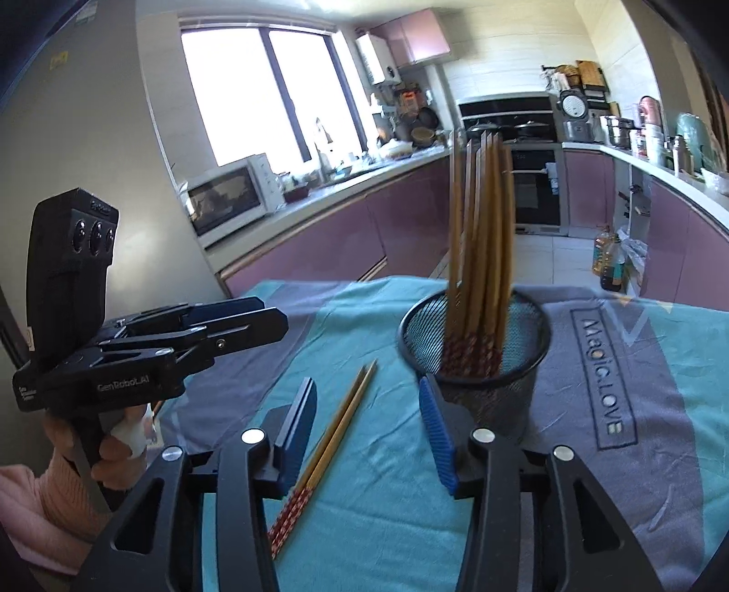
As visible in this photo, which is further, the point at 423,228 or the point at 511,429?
the point at 423,228

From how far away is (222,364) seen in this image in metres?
0.36

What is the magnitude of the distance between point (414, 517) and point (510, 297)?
15.3 centimetres

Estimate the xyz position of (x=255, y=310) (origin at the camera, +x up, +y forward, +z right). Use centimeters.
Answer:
(0.3, 13.9, -5.8)

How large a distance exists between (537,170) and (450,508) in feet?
7.45

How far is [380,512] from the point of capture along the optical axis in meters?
0.16

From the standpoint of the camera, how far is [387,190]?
1.22 meters

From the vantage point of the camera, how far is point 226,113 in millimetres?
1074

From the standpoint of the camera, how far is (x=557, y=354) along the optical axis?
0.21 m

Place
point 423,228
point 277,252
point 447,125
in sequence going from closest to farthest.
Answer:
point 277,252, point 423,228, point 447,125

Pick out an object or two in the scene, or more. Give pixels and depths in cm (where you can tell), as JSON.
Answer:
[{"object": "black mesh holder", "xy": [497, 400]}, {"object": "microwave", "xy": [228, 196], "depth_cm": 80.1}]

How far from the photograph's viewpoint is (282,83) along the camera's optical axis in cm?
129.4

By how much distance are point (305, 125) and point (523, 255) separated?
177.3 cm

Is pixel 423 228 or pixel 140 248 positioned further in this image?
pixel 423 228

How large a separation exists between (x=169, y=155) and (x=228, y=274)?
766 millimetres

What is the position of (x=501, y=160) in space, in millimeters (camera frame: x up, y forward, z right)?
(105, 153, 91)

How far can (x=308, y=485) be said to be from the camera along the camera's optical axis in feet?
0.60

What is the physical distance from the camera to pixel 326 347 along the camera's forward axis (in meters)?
0.32
